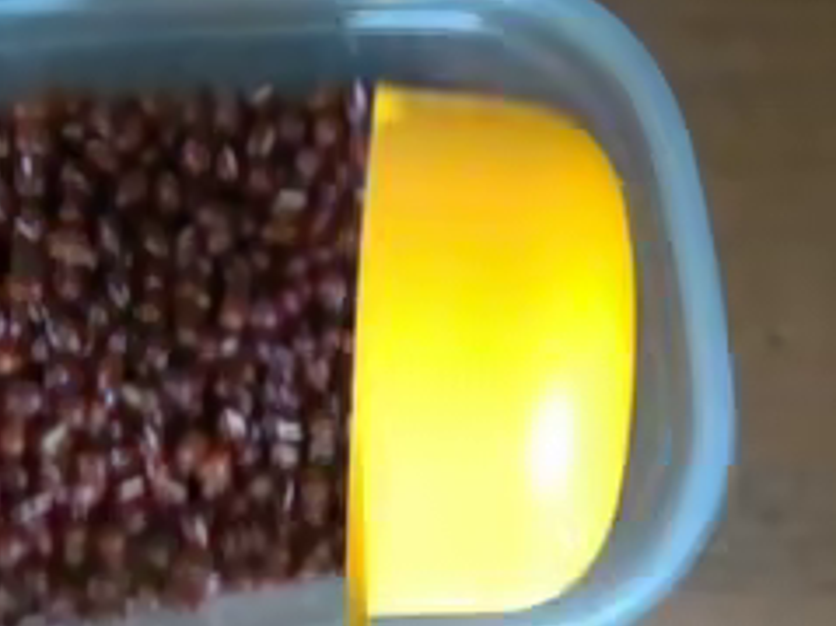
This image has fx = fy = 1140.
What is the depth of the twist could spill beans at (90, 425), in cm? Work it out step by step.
Real size ~ 9.0 cm
Opposite edges: (87, 95), (93, 620)
Size in the image = sqrt((93 - 87)**2 + (620 - 95)**2) = 525 px
Distance = focal length * real size / size in the image = 1140 * 9.0 / 525 = 19.5 cm
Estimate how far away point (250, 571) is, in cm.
20.6
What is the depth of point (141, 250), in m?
0.20
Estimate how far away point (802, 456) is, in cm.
28.2
